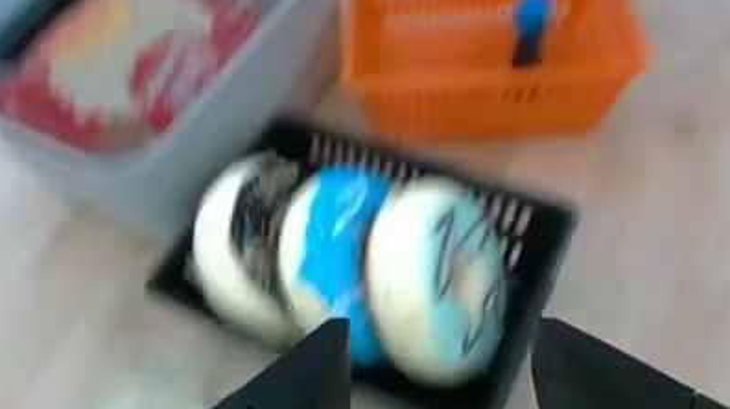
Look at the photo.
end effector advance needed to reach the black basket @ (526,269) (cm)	15
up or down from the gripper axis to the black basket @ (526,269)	down
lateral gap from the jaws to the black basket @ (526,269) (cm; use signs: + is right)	5
